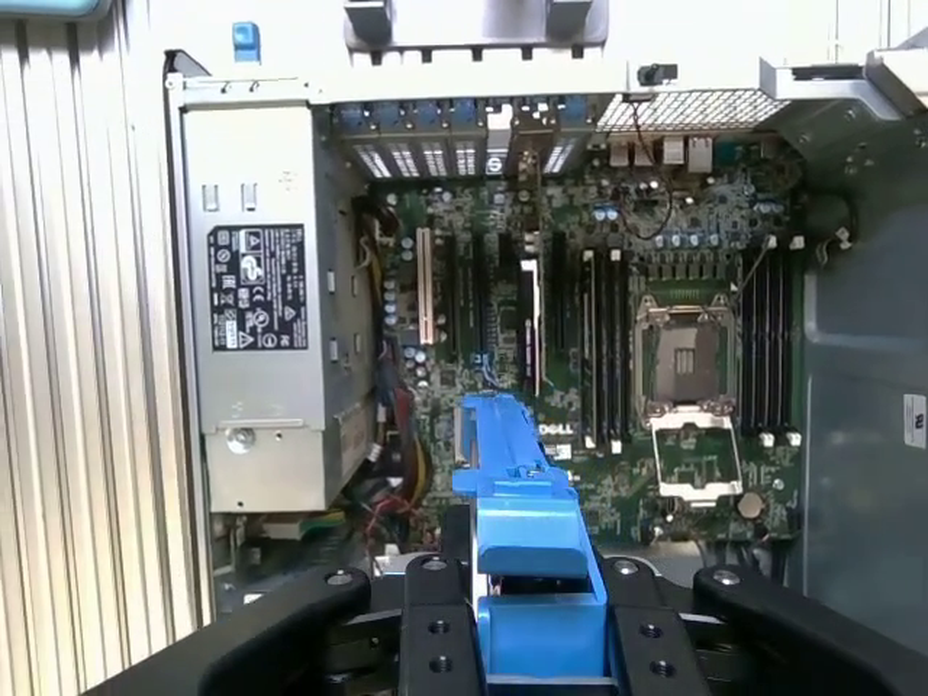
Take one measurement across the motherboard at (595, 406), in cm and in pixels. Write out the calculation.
Actual span: about 29.5 cm
Endpoints: (585, 161), (602, 542)
Apparent span = sqrt((602 - 585)^2 + (542 - 161)^2) = 381 px
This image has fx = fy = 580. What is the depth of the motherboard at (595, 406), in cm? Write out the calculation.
Distance = focal length * actual span / apparent span = 580 * 29.5 / 381 = 44.9 cm
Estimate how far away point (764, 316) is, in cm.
43.8
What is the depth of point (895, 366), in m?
0.349
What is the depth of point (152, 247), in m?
0.471
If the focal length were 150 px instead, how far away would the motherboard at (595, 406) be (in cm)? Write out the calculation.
Distance = focal length * actual span / apparent span = 150 * 29.5 / 381 = 11.6 cm
